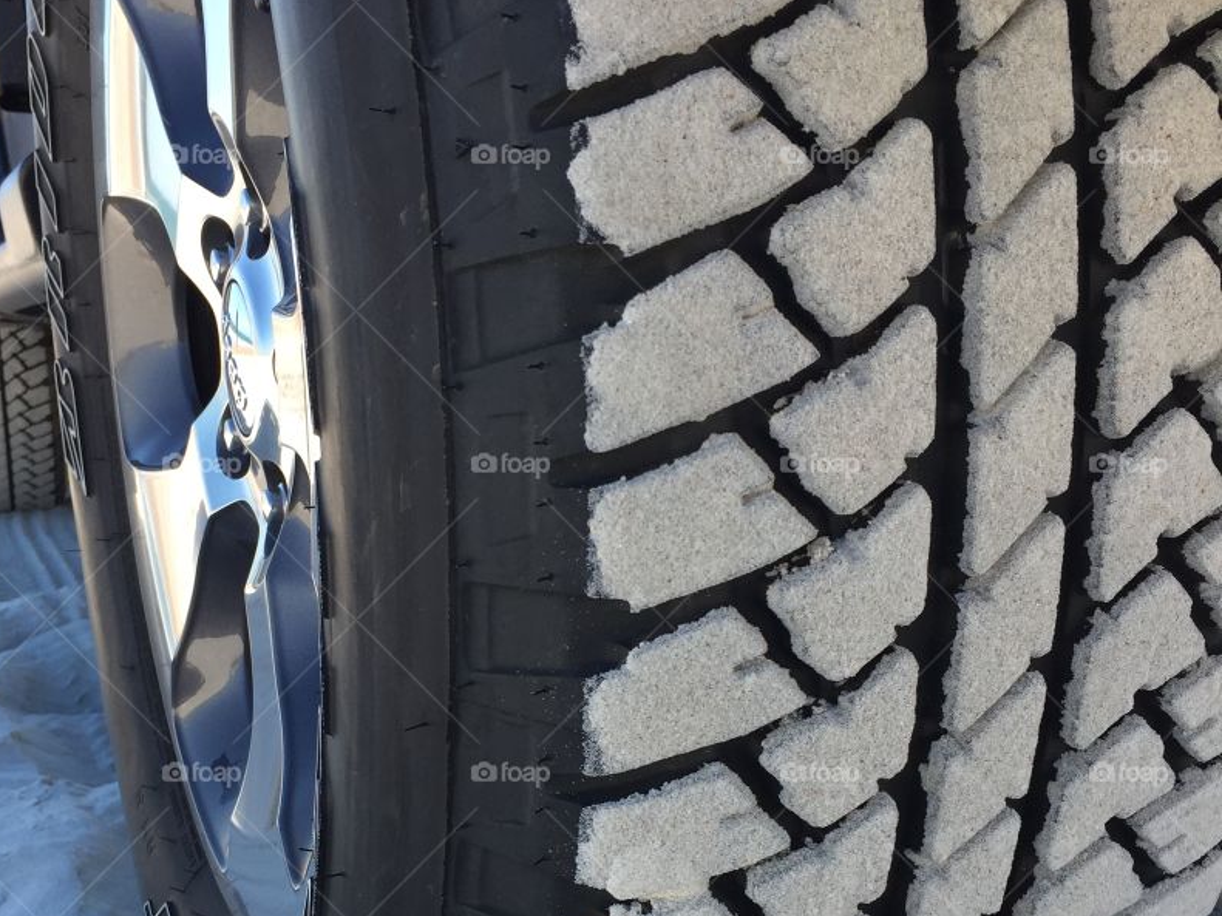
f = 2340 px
Is the wheel center cap or is the tread block at <1021, 281> the farther one from the camera?
[A] the wheel center cap
[B] the tread block
A
Do you think pixel <909, 425> or pixel <232, 62> is closer to the camera?
[A] pixel <909, 425>
[B] pixel <232, 62>
A
Pixel <136, 269> or pixel <1191, 442>, which one's closer?
[A] pixel <1191, 442>
[B] pixel <136, 269>
A
